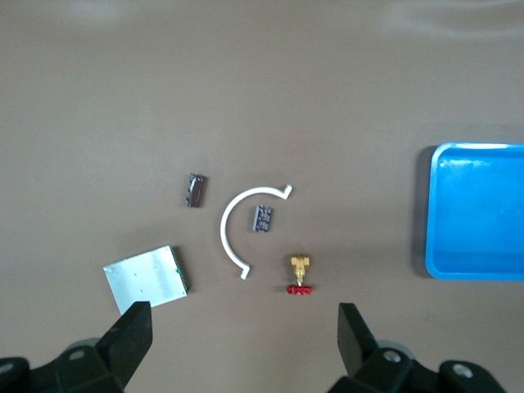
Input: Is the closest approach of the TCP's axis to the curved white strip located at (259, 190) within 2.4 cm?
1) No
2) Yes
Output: 1
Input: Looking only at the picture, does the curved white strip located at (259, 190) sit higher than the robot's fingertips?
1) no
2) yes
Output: 2
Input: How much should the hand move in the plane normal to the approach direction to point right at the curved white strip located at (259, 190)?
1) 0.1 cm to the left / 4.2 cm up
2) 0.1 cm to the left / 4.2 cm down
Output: 1
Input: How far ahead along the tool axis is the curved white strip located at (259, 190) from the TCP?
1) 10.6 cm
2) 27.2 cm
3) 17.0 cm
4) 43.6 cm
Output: 4
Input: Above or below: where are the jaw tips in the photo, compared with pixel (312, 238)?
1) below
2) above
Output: 1
